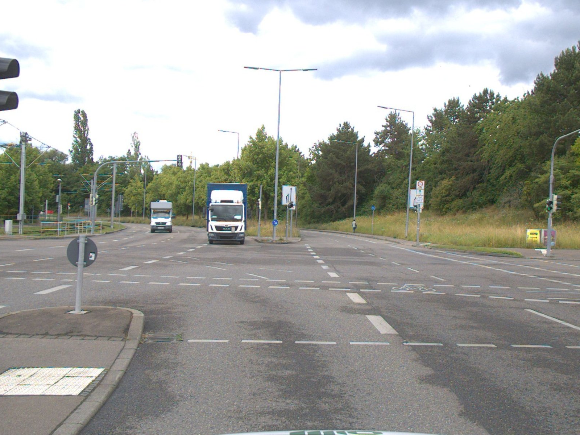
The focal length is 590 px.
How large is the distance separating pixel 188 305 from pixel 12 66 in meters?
5.64

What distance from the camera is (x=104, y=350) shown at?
6.57 meters

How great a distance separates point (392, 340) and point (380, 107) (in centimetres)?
4713

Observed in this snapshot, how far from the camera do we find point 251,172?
194 ft

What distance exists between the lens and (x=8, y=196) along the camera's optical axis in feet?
243

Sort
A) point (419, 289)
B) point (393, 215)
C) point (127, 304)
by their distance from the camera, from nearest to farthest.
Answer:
point (127, 304), point (419, 289), point (393, 215)

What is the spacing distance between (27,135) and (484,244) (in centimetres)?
3771

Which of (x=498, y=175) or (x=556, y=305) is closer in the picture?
(x=556, y=305)

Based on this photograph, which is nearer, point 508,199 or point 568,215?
point 568,215

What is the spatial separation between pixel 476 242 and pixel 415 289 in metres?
26.2

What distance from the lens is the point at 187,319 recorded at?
8822 millimetres

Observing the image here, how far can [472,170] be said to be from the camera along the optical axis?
6970 cm

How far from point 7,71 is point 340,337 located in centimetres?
483

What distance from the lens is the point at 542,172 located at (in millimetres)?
50533

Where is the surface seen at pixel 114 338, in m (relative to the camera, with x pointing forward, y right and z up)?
(7.25, -2.16, -1.41)

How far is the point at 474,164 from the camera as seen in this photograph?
65.4 metres

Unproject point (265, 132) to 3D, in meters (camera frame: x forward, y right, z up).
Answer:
(60.88, -2.50, 8.41)

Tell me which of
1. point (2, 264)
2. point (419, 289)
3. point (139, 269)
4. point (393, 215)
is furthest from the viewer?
point (393, 215)

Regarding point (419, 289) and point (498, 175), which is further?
point (498, 175)

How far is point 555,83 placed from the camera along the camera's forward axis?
49.5 m

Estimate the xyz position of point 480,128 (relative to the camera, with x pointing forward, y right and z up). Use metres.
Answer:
(58.91, 19.31, 8.61)

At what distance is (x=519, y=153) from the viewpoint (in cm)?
5864

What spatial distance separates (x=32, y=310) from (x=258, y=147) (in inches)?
2026
